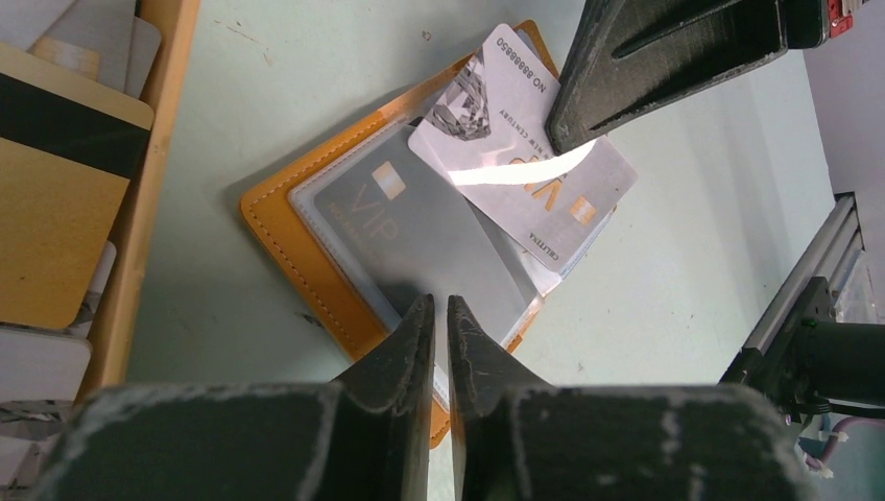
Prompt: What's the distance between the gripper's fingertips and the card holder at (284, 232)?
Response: I'd put it at 5.4 cm.

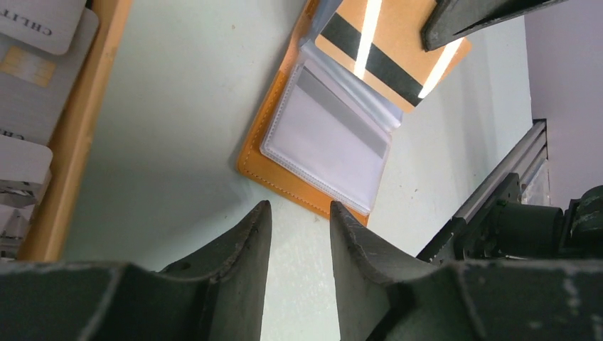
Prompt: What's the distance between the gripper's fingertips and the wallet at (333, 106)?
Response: I'd put it at 6.5 cm.

